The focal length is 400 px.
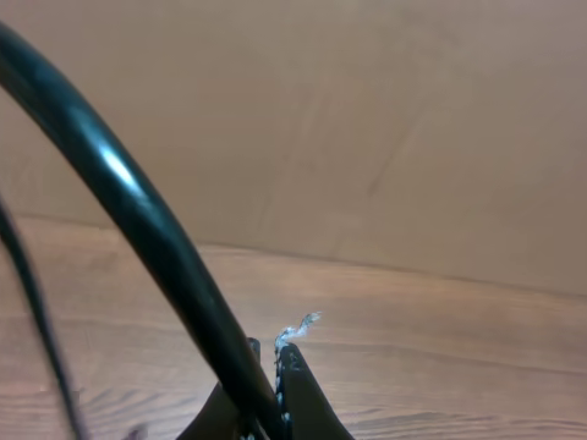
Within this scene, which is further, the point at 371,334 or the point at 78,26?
the point at 371,334

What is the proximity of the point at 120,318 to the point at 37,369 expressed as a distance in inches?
4.55

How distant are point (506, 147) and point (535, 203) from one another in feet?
0.48

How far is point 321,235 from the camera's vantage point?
2.226 feet

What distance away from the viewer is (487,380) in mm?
669

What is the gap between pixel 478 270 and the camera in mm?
780

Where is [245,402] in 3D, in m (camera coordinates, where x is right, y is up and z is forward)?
(-0.008, -0.029, 0.063)

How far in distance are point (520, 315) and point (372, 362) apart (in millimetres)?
359

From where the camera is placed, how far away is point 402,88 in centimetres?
48.6

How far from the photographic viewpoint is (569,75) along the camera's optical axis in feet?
1.59

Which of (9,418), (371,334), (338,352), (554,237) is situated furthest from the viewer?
(554,237)

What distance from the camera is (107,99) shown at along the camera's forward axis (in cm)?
47.0

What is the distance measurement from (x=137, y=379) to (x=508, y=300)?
0.70 meters

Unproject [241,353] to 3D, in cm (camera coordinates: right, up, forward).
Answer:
(-0.8, -2.1, 6.1)

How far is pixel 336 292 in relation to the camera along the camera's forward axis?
0.70 metres

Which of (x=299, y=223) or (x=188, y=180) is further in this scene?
(x=299, y=223)

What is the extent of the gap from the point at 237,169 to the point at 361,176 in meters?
0.18

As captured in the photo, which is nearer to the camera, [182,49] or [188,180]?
[182,49]

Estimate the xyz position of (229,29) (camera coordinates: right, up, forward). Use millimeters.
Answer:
(-69, 203, 419)

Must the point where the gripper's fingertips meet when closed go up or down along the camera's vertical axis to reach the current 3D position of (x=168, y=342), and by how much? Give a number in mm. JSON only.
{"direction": "down", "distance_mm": 140}

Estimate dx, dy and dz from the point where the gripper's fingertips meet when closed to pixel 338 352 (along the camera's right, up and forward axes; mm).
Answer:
(74, -173, 527)

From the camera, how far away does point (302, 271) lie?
0.70 meters

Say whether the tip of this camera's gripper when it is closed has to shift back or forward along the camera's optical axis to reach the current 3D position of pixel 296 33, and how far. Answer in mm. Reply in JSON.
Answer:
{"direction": "forward", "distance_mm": 332}

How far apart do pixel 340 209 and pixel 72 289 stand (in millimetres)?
419

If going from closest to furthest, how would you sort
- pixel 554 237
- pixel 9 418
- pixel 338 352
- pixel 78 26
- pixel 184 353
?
1. pixel 78 26
2. pixel 9 418
3. pixel 184 353
4. pixel 338 352
5. pixel 554 237

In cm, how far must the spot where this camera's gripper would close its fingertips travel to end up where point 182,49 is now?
42.0

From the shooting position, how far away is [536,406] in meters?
0.67
